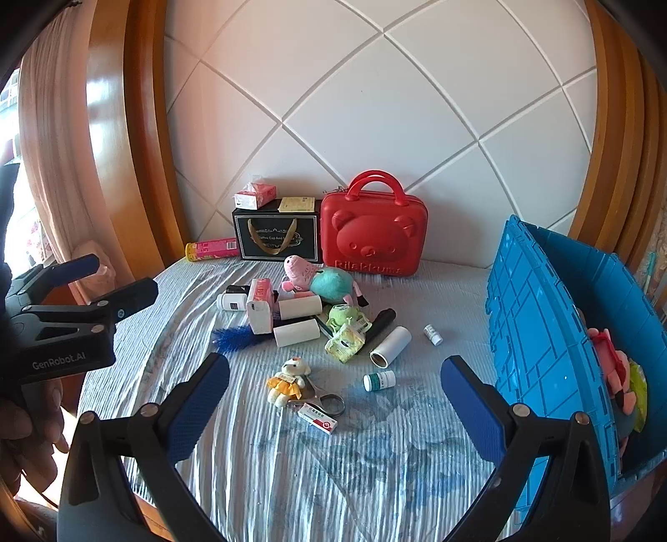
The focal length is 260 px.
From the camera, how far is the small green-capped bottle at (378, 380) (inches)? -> 18.7 in
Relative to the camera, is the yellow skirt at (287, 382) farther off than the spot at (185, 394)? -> yes
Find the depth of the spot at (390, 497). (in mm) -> 313 mm
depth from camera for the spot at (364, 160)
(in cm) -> 71.3 cm
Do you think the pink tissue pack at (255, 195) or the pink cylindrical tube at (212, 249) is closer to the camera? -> the pink tissue pack
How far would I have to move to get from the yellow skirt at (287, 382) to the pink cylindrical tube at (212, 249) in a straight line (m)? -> 0.574 m
